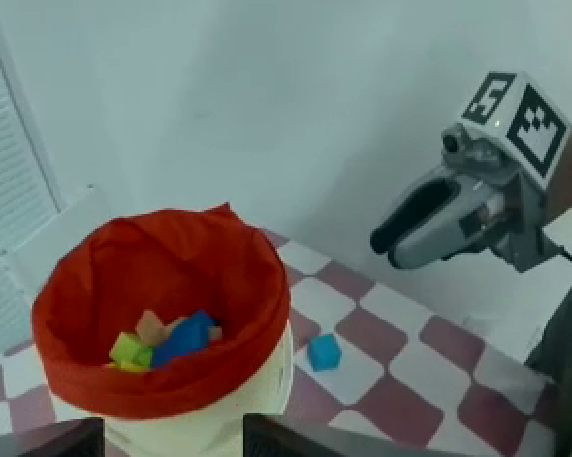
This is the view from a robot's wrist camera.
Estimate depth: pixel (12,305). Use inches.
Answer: 18.9 inches
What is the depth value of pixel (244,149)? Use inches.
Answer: 30.8 inches
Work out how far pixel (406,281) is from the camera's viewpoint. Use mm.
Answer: 878 millimeters
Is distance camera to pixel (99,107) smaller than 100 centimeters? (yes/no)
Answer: yes
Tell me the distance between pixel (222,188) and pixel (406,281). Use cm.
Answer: 58.2 centimeters
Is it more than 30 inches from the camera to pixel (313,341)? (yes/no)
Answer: no
